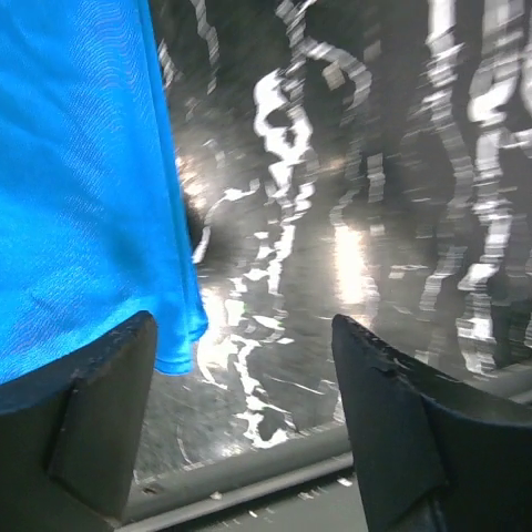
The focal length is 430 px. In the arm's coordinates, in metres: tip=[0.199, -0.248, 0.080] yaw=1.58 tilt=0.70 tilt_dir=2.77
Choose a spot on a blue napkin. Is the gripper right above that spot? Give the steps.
Blue napkin: at (42, 222)
Where the gripper would land: (203, 275)
Gap right in the image ≈ -0.072 m
Gap up in the image ≈ 0.030 m
Image right, in the arm's axes = (cos(yaw), sin(yaw)) = (cos(1.58), sin(1.58)) = (-0.009, 1.000)
Image up, in the arm's axes = (-sin(yaw), cos(yaw)) = (-1.000, -0.009)
Move = gap right · image right + gap up · image up = -0.072 · (-0.009, 1.000) + 0.030 · (-1.000, -0.009) = (-0.029, -0.072) m
Target = tip + move = (0.199, -0.248) + (-0.029, -0.072) = (0.170, -0.320) m
Distance to move = √((-0.029)² + (-0.072)²) = 0.078 m
Lined up (within 0.02 m)? 0.078 ≥ 0.02, so no
